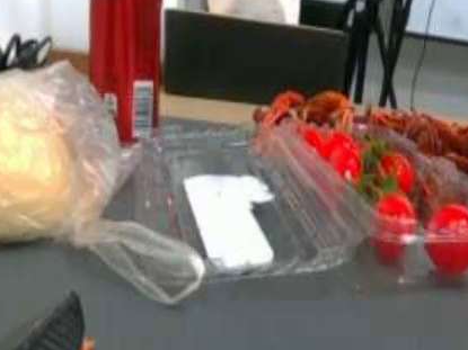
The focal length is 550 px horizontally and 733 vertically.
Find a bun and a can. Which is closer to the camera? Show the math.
Bun: at (3, 171), depth ≈ 25.6 cm
Can: at (126, 14), depth ≈ 41.0 cm
Compare the depths: 25.6 < 41.0
Closer: bun
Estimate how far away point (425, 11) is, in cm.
246.5
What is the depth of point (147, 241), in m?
0.250
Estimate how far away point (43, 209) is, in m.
0.264
